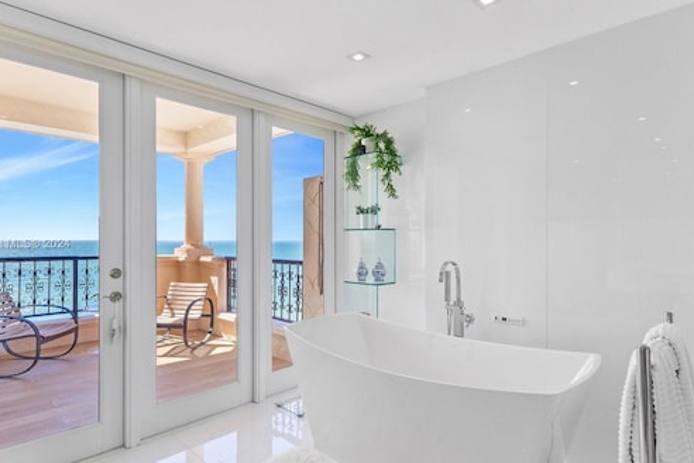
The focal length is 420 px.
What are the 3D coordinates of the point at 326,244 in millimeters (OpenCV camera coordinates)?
(-190, 128, 3927)

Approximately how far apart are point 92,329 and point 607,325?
2.99 metres

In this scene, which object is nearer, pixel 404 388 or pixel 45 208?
pixel 404 388

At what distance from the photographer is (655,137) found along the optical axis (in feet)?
7.30

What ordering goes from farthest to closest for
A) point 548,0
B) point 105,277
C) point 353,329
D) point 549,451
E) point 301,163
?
point 301,163
point 353,329
point 105,277
point 548,0
point 549,451

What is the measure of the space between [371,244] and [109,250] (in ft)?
6.86

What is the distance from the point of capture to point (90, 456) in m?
2.44

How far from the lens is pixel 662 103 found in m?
2.21

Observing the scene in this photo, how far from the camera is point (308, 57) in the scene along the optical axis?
2771 millimetres

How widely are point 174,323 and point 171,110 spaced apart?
4.84ft

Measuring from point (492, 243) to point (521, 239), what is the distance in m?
0.20

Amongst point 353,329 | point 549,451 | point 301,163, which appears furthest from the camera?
point 301,163

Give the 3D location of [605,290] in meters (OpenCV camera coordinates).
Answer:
(1.44, 0.33, 2.36)

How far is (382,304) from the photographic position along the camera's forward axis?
149 inches

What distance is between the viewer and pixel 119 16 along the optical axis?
2.27 m

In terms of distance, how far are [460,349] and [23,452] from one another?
8.25ft

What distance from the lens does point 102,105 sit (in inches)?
102

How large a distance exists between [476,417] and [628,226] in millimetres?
1388

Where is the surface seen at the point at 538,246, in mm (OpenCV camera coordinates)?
(1186, 95, 2645)

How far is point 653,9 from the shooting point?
2.19 metres

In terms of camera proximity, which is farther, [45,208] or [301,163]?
[301,163]

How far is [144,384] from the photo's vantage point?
2694 mm

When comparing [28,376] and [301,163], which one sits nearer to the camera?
[28,376]
